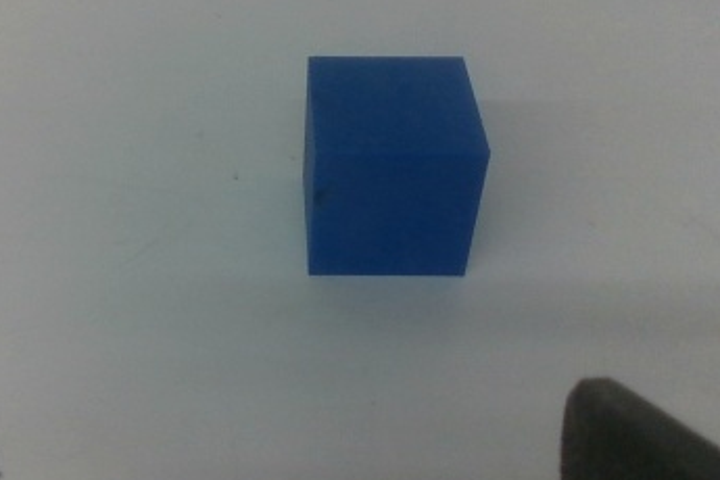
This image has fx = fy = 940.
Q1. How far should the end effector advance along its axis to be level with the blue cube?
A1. 14.4 cm

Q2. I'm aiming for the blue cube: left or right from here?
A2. right

